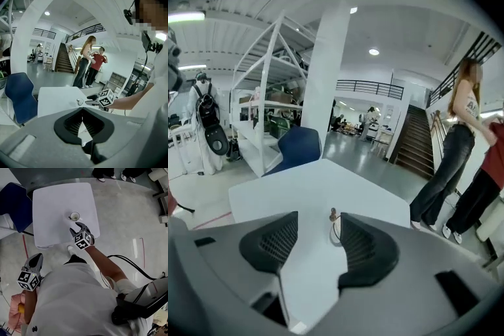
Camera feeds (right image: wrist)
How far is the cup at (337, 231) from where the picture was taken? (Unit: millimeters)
206 mm

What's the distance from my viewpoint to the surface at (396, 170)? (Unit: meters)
2.268 m

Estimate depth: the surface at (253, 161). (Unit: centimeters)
129.8 cm

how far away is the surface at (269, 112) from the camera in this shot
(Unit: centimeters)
121.1 cm

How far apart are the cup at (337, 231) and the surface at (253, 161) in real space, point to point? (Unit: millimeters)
1752 mm

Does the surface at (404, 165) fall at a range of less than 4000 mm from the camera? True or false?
True

